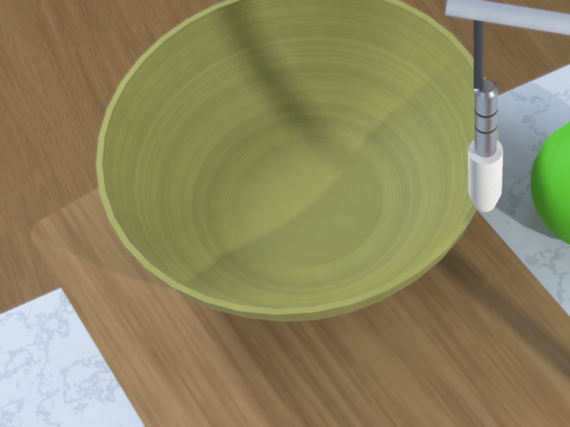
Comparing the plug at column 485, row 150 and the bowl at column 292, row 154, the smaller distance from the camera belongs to the plug.
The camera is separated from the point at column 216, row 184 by 692 mm.
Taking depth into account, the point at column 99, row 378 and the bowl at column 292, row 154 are 158 mm apart.
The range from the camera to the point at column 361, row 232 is 668 mm.
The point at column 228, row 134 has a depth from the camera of 703 mm.
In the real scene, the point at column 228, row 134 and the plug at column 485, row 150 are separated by 344 mm, point to point.
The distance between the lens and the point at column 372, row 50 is 692 mm.
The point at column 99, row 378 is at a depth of 646 mm.
